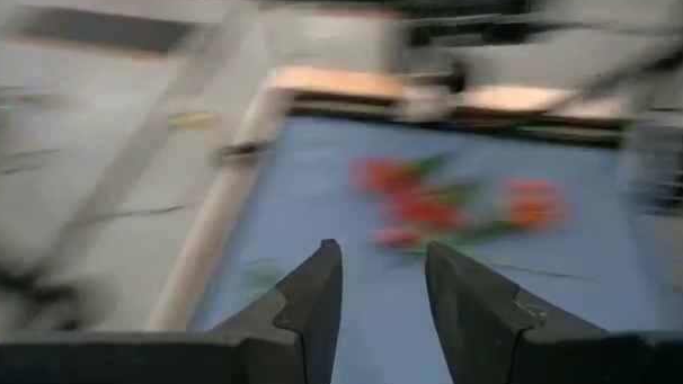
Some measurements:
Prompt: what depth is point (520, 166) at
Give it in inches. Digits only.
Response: 27.6

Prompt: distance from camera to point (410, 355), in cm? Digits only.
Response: 50.8

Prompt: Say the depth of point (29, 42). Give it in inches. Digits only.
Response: 98.4

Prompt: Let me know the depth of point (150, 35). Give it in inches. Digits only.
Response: 99.3

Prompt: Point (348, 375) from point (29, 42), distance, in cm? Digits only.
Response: 317.4

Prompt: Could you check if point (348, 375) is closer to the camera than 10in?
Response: No.

